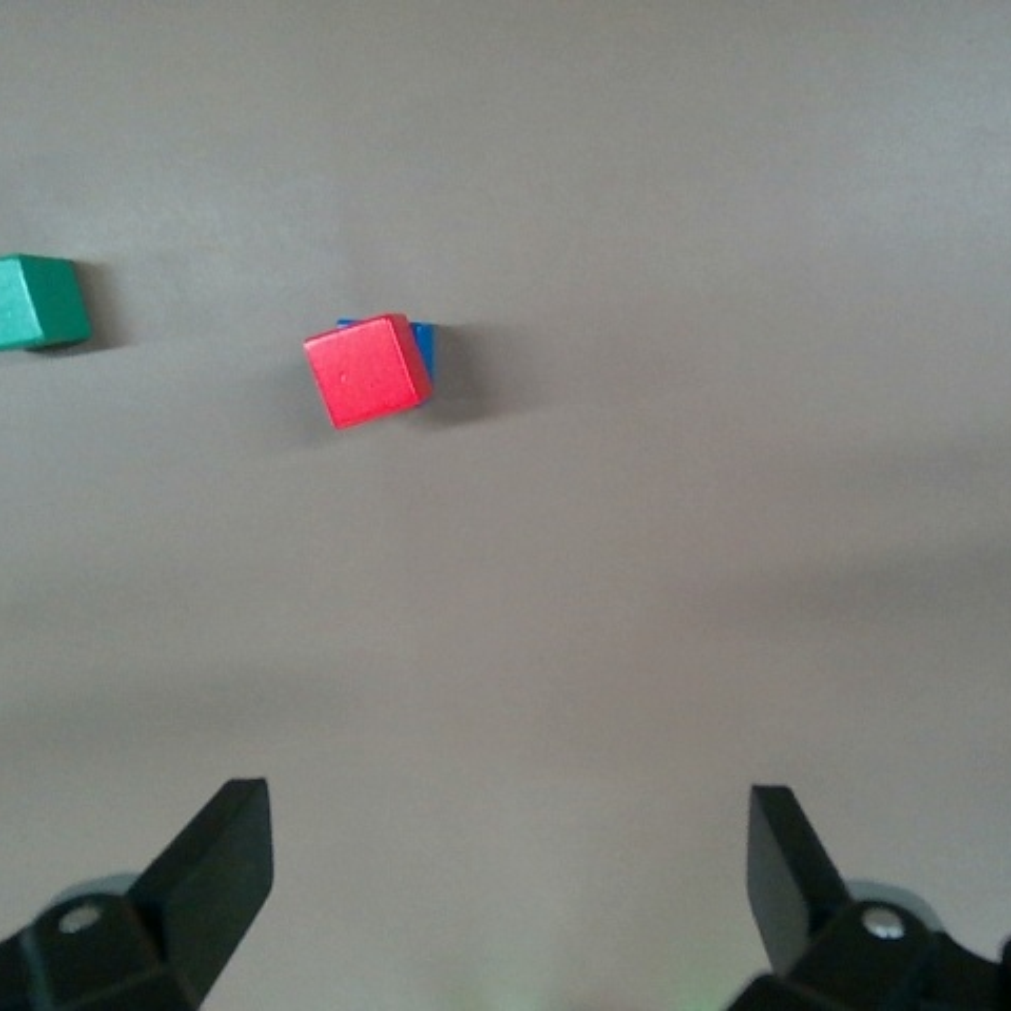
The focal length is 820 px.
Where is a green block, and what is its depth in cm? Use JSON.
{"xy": [7, 300], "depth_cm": 45.8}
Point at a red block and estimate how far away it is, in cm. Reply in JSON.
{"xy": [367, 367], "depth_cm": 42.8}
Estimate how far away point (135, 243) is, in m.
0.499
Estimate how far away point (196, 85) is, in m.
0.479
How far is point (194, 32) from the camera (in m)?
0.473
